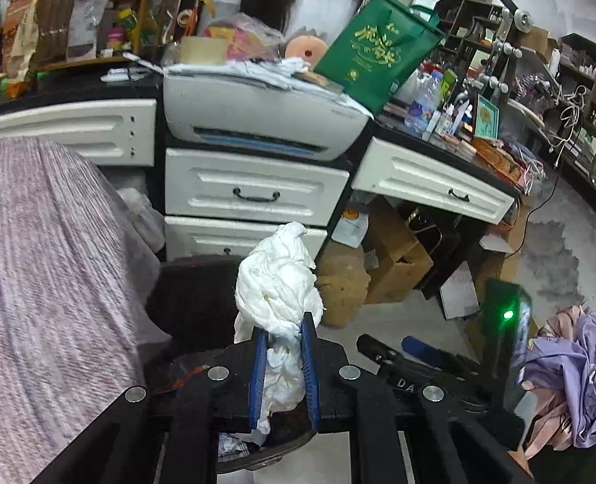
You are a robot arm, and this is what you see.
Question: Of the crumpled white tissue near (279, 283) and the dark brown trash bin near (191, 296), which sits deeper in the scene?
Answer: the dark brown trash bin

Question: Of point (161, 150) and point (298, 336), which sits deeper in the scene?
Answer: point (161, 150)

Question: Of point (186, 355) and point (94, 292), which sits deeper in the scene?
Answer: point (186, 355)

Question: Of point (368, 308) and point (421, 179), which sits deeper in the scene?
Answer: point (368, 308)

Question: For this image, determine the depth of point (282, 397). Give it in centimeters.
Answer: 11.0 centimetres

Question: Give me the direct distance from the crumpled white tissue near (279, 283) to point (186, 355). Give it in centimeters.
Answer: 54.5 centimetres

